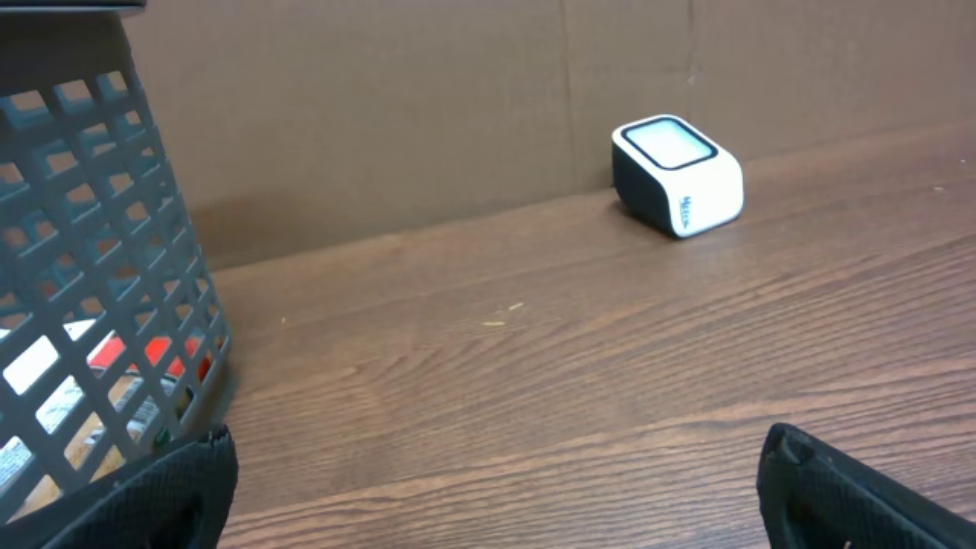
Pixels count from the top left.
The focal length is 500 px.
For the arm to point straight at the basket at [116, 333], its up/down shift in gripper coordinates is 7 centimeters down.
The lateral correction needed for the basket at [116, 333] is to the left.
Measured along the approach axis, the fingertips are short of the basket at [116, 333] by 16 centimeters.
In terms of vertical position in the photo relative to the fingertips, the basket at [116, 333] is further up.
